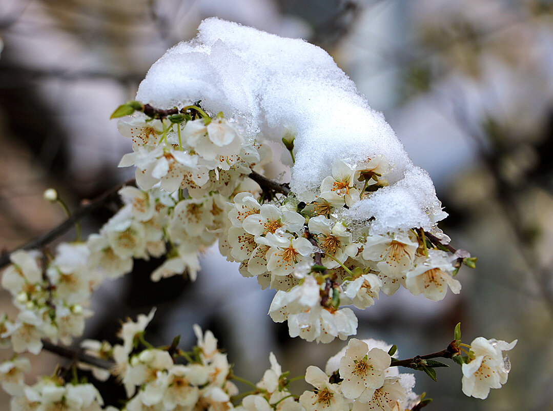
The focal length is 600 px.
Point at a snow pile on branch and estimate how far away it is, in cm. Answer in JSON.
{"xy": [298, 109], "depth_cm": 24.5}
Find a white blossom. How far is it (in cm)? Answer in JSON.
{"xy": [486, 367], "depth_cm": 22.3}
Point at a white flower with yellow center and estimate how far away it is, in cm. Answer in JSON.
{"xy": [363, 370], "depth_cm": 23.0}
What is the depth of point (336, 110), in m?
0.24
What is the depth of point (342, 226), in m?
0.22
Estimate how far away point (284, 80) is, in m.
0.25
